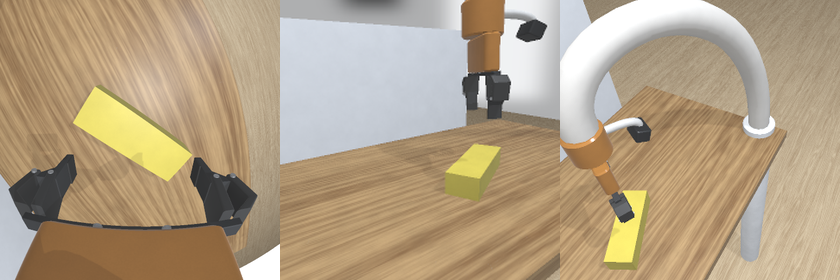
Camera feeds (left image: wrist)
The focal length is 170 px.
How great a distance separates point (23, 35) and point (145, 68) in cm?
20.9

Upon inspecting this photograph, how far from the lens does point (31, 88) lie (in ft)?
0.718

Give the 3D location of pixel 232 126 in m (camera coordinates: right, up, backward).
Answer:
(0.168, 0.025, -0.268)

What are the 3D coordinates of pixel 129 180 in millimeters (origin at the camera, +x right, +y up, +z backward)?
(-18, -72, -295)

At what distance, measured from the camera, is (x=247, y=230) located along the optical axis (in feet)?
1.364

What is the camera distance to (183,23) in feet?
0.655

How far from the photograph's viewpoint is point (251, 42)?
95.7 cm

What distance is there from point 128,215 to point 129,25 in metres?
0.352

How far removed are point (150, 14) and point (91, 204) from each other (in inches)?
14.06

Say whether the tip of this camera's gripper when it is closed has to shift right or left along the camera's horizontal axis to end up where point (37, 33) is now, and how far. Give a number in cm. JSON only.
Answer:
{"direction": "left", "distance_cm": 15.1}

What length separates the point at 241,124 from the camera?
0.268 meters

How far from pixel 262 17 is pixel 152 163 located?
161.5 centimetres

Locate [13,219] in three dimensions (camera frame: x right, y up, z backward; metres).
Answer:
(-0.424, -0.270, -0.403)

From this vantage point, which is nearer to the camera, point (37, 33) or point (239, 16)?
point (37, 33)

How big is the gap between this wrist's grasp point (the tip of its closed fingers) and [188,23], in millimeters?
220

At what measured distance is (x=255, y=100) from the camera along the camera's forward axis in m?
1.146

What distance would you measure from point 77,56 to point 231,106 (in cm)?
25.9

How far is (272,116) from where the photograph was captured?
121.0 centimetres

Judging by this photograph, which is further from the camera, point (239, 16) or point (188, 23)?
point (239, 16)

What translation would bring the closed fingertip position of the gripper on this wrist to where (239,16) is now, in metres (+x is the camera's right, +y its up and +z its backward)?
(0.796, 0.973, -0.733)

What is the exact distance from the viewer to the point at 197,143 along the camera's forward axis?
0.904 feet

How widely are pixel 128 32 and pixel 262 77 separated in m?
1.418

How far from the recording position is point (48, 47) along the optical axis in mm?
197
